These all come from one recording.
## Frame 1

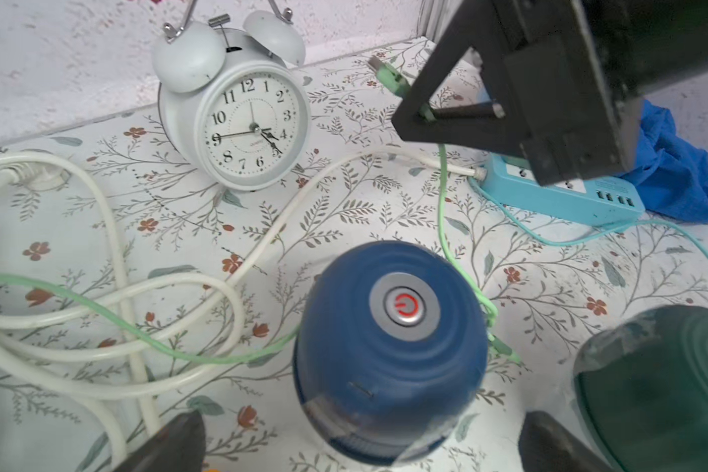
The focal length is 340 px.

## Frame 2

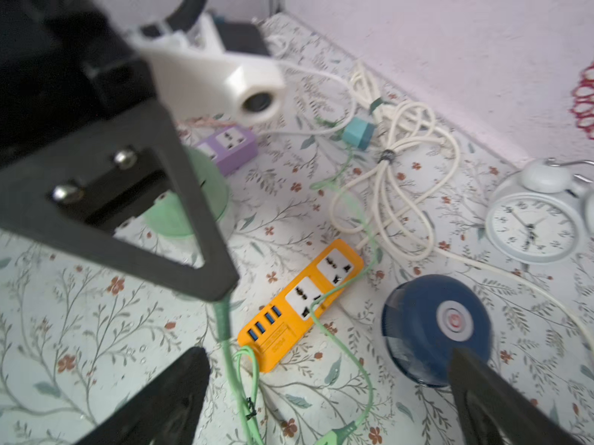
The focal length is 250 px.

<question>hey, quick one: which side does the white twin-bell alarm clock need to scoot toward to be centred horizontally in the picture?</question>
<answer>Left</answer>
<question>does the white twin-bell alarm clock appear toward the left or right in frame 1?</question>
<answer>Left</answer>
